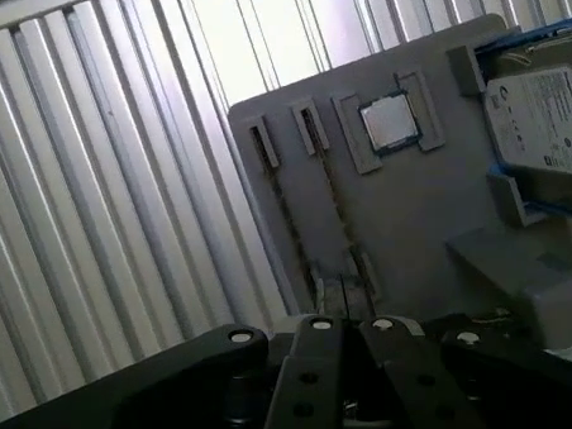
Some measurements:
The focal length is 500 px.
Question: Estimate how far from the lens the square silver processor chip at (x=389, y=122) is. Tell me briefly.
Answer: The range from the camera to the square silver processor chip at (x=389, y=122) is 0.341 m.

Question: Is the square silver processor chip at (x=389, y=122)'s width bigger than 0.07 m?
Answer: No

